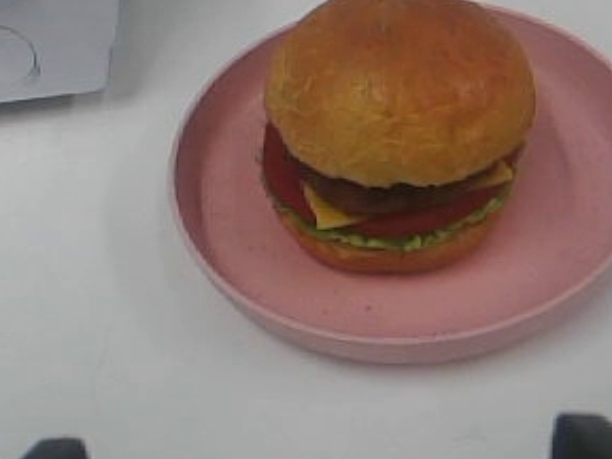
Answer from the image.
If you stretched a string from pixel (x=466, y=75) straight to pixel (x=368, y=277), how long would it be in inches? Number only. -> 4.0
When you look at this picture and think about how far things are from the camera, which would you say is nearer, pixel (x=466, y=75) or pixel (x=368, y=277)? -> pixel (x=466, y=75)
Estimate the distance that separates pixel (x=156, y=351) and pixel (x=132, y=126). Measure in inches. Number only. -> 5.3
What's the distance between pixel (x=321, y=264) and pixel (x=219, y=224) in inches? Number only. -> 2.0
